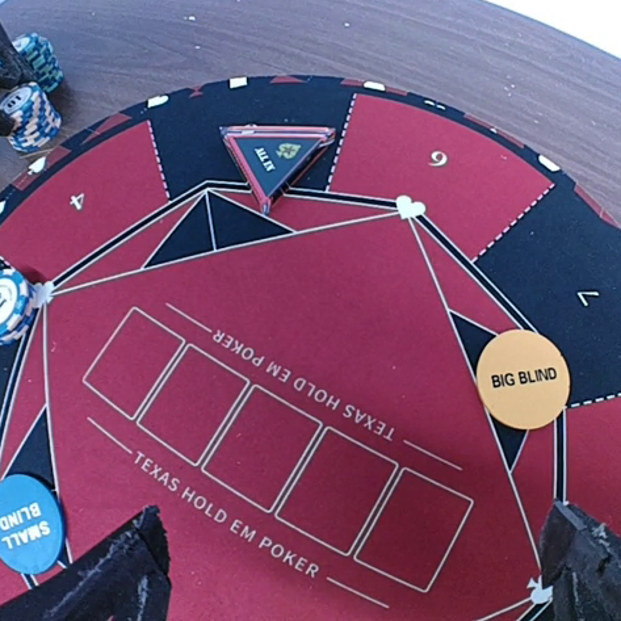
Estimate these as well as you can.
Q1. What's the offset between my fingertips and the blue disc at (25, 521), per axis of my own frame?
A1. 15 cm to the left, 7 cm down and 3 cm forward

